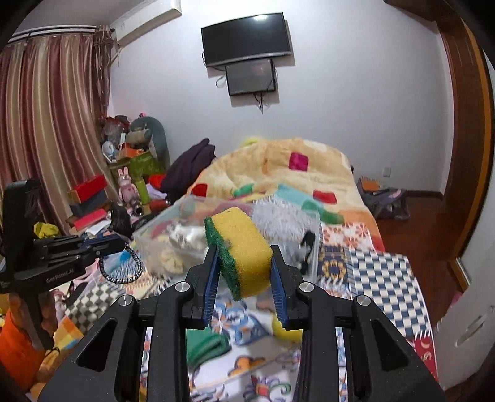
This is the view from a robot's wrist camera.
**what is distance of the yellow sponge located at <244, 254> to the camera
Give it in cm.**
Roughly 10.8 centimetres.

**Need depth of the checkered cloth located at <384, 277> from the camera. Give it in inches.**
Roughly 9.2 inches.

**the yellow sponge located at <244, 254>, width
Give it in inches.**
Roughly 1.2 inches.

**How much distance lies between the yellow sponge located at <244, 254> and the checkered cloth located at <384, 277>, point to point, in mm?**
Roughly 280 millimetres.

